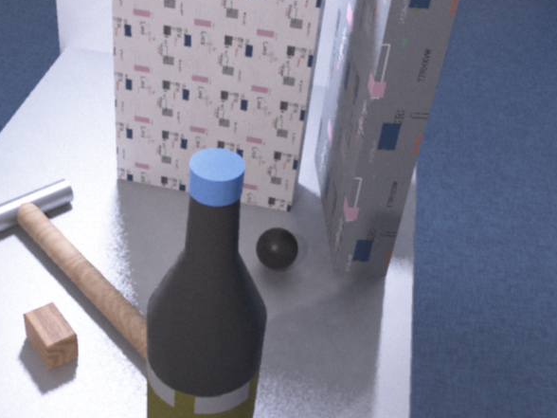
Operator: How far away does the bottle at pixel (x=206, y=318) sit from the point where this was shot?
Robot: 46.3 centimetres
Operator: how much farther is pixel (x=316, y=402) compared to pixel (x=227, y=202)
Robot: 25.8 centimetres
Operator: Which is closest to the camera between pixel (x=64, y=354) and pixel (x=320, y=73)?
Robot: Pixel (x=64, y=354)
Operator: which of pixel (x=424, y=191) and pixel (x=136, y=385) does the camera see from farther away
Robot: Pixel (x=424, y=191)
